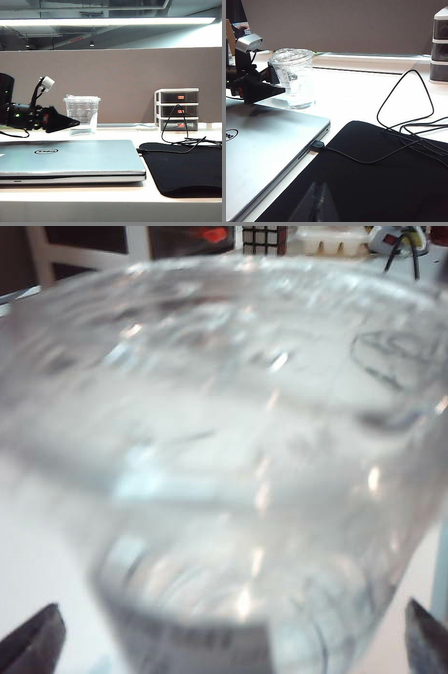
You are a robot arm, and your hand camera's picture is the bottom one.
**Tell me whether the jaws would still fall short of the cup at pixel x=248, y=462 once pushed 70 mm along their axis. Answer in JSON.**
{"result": true}

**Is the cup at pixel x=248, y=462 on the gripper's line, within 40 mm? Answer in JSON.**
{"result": false}

